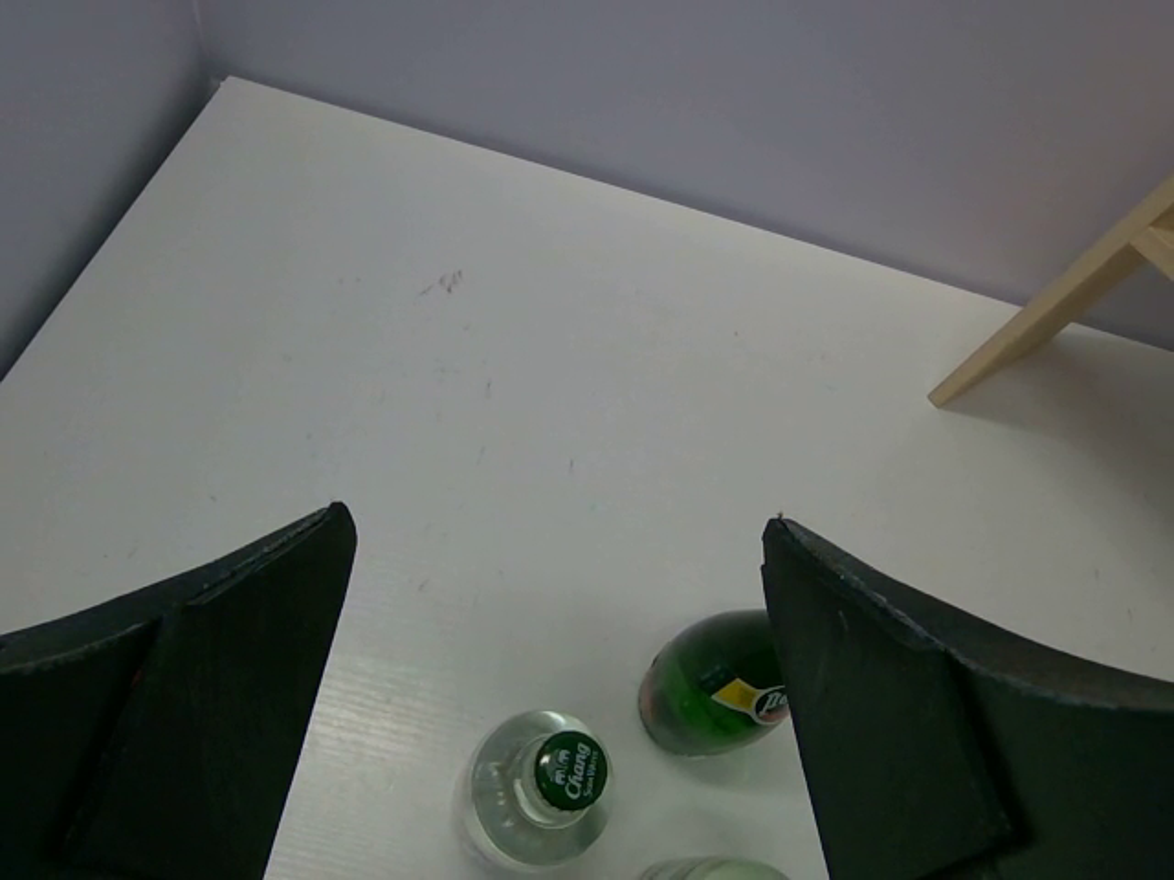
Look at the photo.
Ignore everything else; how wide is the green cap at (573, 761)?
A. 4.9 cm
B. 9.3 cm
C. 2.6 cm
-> C. 2.6 cm
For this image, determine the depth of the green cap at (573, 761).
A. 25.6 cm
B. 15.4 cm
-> A. 25.6 cm
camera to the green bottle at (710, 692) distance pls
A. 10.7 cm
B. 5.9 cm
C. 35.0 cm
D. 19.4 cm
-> C. 35.0 cm
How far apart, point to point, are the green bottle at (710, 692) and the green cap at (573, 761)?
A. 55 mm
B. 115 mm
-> B. 115 mm
